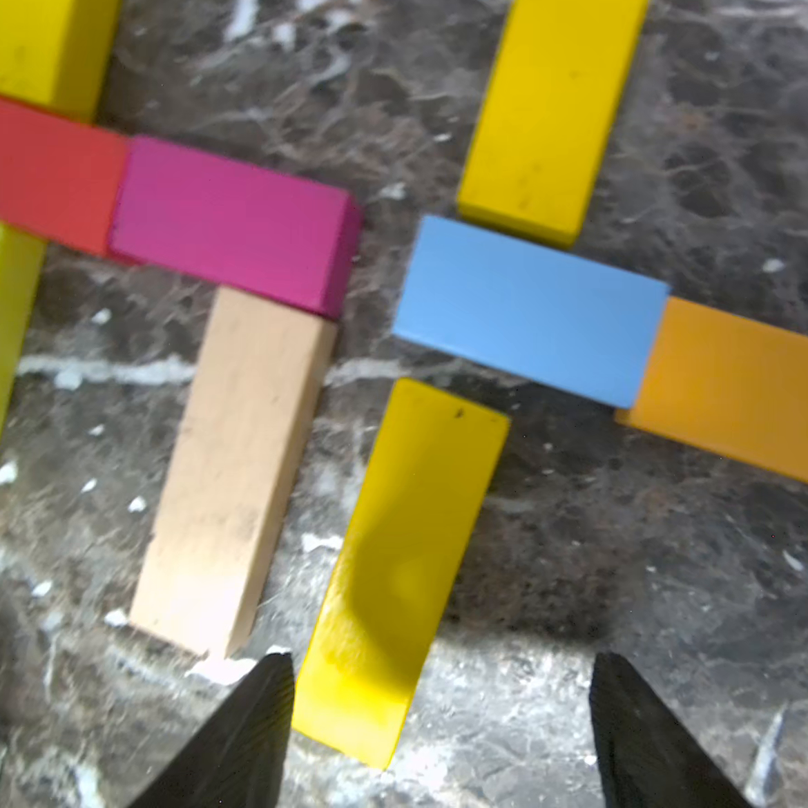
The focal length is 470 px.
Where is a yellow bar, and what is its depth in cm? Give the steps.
Pixel: (442, 438)
Edges: (330, 746), (455, 397)
Apparent size = sqrt((455 - 330)**2 + (746 - 397)**2) = 371 px
Real size ~ 9.0 cm
Depth = focal length * real size / apparent size = 470 * 9.0 / 371 = 11.4 cm
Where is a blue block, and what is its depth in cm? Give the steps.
Pixel: (516, 305)
Edges: (407, 275), (651, 348)
Apparent size = sqrt((651 - 407)**2 + (348 - 275)**2) = 255 px
Real size ~ 6.0 cm
Depth = focal length * real size / apparent size = 470 * 6.0 / 255 = 11.1 cm
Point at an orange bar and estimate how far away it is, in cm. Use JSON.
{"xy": [801, 406], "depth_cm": 10.5}
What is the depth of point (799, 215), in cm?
11.7
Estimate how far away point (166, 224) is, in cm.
12.0
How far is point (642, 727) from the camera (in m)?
0.072
